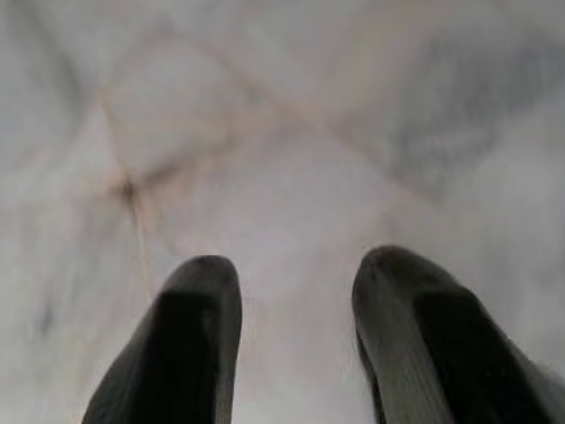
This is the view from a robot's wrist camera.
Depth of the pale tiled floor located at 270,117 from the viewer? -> About 71.2 centimetres.
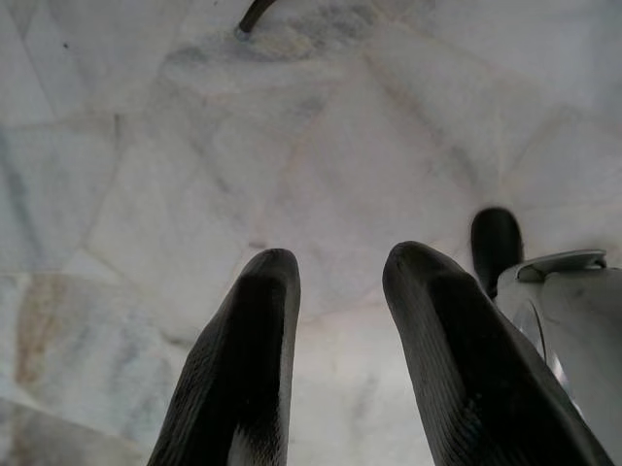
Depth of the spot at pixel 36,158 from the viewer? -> About 86.4 centimetres.
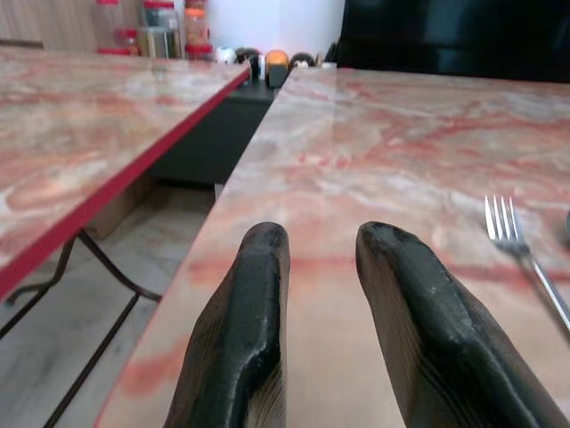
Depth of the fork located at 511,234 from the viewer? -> About 24.8 centimetres.
